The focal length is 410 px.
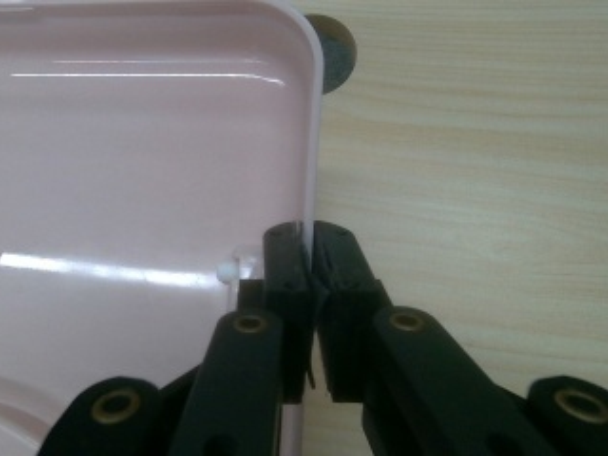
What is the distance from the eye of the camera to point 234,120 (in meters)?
0.166

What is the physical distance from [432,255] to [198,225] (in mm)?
119

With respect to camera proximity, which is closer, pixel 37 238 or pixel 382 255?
pixel 37 238

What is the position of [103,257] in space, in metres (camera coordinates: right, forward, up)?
(-0.085, 0.167, -0.012)

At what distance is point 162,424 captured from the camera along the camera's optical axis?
0.177ft

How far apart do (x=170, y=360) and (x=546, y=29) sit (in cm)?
24.6

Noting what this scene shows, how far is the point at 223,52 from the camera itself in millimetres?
164

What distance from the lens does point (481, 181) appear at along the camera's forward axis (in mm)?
218

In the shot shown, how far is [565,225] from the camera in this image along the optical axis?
0.214 meters

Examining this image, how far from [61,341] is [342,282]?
0.143 meters

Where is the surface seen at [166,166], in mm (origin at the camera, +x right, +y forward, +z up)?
(-58, 168, 26)

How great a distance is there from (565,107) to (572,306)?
0.328 ft

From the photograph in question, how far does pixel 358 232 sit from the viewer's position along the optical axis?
21.7 cm

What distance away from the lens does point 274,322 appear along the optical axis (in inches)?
2.79

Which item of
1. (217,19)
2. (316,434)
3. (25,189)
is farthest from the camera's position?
(316,434)

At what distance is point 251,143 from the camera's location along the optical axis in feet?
0.540

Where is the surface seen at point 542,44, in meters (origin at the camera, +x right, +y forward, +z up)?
(0.123, 0.225, 0.095)

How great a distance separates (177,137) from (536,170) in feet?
0.579

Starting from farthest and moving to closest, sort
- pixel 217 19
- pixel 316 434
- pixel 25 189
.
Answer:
pixel 316 434 → pixel 25 189 → pixel 217 19

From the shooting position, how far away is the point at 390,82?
0.225m

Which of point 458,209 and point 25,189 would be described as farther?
point 458,209

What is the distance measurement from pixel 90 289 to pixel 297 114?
0.112m
